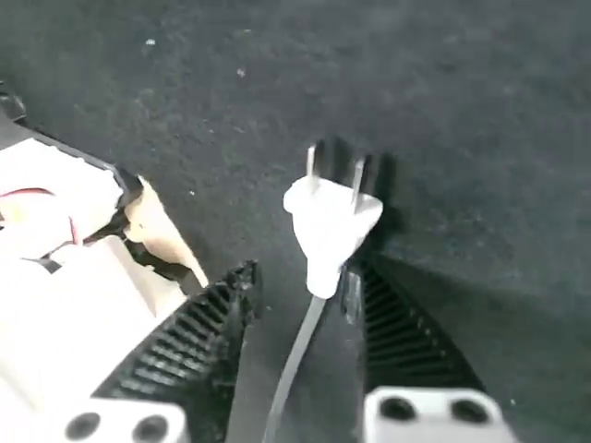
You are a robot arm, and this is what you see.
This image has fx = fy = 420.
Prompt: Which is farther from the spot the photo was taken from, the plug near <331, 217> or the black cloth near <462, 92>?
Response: plug

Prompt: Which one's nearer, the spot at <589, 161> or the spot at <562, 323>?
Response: spot at <589, 161>

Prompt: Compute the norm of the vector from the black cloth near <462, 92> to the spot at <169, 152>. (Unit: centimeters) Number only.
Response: 9.6

